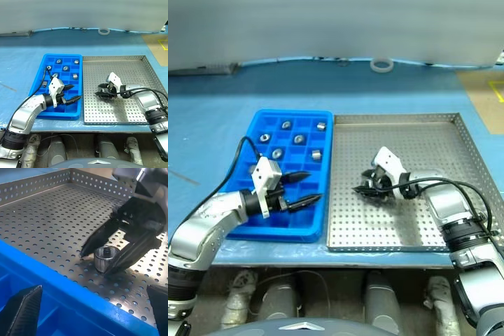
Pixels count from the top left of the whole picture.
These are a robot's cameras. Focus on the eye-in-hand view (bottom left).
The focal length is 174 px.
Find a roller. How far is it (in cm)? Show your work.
Location: (107, 257)
Endpoints: (96, 268), (109, 246)
Size in the image = √((109 − 96)² + (268 − 246)²) = 26 px
Physical size ≈ 3.6 cm
Depth = focal length × physical size ÷ size in the image = 174 × 3.6 ÷ 26 = 24.1 cm
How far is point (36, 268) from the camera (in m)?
0.148
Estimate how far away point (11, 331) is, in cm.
6.2
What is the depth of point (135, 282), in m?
0.236
